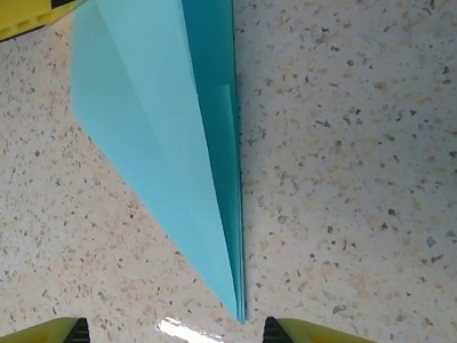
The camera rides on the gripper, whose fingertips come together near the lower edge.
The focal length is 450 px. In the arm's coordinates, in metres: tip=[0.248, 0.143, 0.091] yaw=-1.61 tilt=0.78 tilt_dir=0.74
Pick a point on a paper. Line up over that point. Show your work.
Paper: at (154, 101)
Going straight down, the gripper lands at: (309, 280)
Offset right in the picture ≈ -0.056 m
Offset up in the picture ≈ 0.070 m
Picture right, in the arm's axes = (cos(yaw), sin(yaw)) = (cos(-1.61), sin(-1.61)) = (-0.039, -0.999)
Picture up, in the arm's axes = (-sin(yaw), cos(yaw)) = (0.999, -0.039)
Move = offset right × picture right + offset up × picture up = -0.056 × (-0.039, -0.999) + 0.070 × (0.999, -0.039) = (0.072, 0.053) m
New position = tip + move = (0.248, 0.143) + (0.072, 0.053) = (0.320, 0.196) m
Length of the move = √(0.072² + 0.053²) = 0.089 m
Already lined up (within 0.02 m)? 0.089 ≥ 0.02, so no
